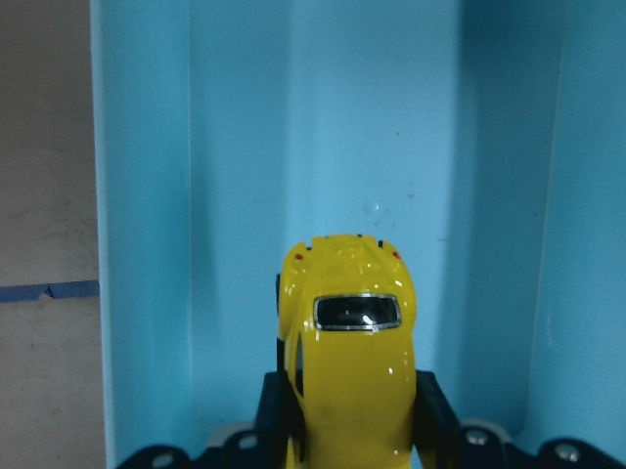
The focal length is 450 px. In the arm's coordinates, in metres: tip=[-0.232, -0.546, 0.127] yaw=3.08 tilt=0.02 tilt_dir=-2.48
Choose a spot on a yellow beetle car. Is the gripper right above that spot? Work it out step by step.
Yellow beetle car: at (346, 293)
Going straight down, the gripper lands at: (349, 401)
Gap right in the picture ≈ -0.003 m
Gap up in the picture ≈ 0.043 m
Picture right, in the arm's axes = (cos(yaw), sin(yaw)) = (cos(3.08), sin(3.08)) = (-0.998, 0.062)
Picture up, in the arm's axes = (-sin(yaw), cos(yaw)) = (-0.062, -0.998)
Move = gap right × picture right + gap up × picture up = -0.003 × (-0.998, 0.062) + 0.043 × (-0.062, -0.998) = (0.000, -0.043) m
Target = tip + move = (-0.232, -0.546) + (0.000, -0.043) = (-0.232, -0.589) m
Distance to move = √(0.000² + (-0.043)²) = 0.043 m
Lined up (within 0.02 m)? 0.043 ≥ 0.02, so no
